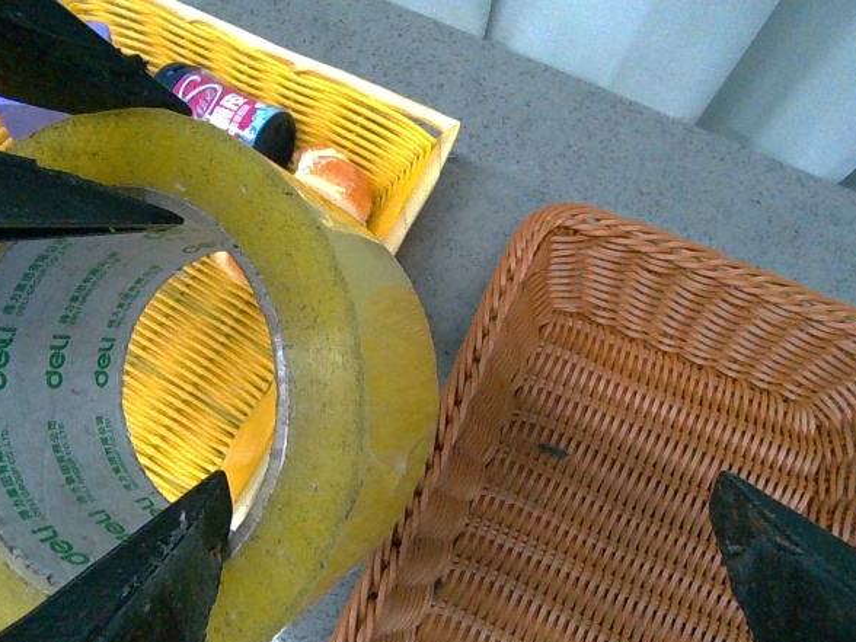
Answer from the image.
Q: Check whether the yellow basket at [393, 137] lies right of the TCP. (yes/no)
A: No
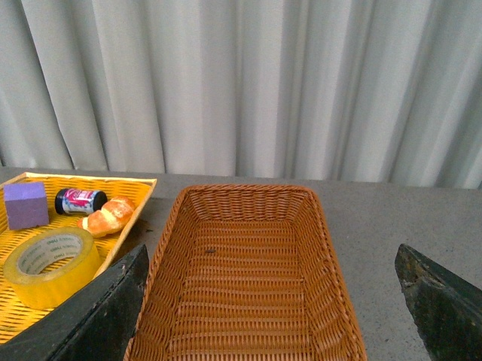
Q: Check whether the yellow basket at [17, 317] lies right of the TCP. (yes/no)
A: No
